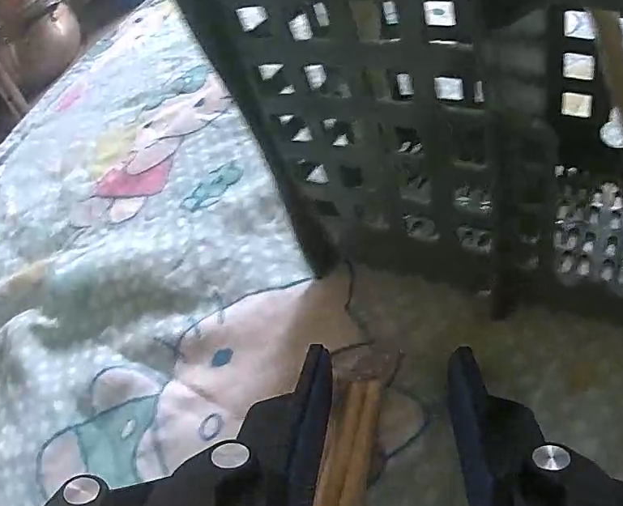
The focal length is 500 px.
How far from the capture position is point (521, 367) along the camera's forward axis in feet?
0.383

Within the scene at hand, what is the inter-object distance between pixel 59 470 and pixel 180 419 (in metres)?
0.052

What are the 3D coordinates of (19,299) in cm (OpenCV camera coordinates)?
(-13.2, 2.1, 19.4)

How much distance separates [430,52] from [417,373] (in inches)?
3.20

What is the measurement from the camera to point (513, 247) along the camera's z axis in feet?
0.365

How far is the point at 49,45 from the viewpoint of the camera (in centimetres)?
73.5

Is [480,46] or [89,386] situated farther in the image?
[89,386]

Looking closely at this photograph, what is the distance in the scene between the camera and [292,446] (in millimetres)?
86

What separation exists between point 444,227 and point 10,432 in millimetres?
170

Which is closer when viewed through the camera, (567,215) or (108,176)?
(567,215)

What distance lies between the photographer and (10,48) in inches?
27.14

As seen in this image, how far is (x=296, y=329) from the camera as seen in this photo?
0.477 ft

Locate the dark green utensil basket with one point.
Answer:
[598,97]

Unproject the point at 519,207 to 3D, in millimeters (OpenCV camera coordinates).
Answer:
(44, -10, 100)

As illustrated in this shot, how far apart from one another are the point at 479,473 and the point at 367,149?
0.071m

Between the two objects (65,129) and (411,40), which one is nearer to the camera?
(411,40)

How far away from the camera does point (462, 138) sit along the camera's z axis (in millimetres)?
92

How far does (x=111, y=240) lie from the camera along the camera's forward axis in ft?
0.645
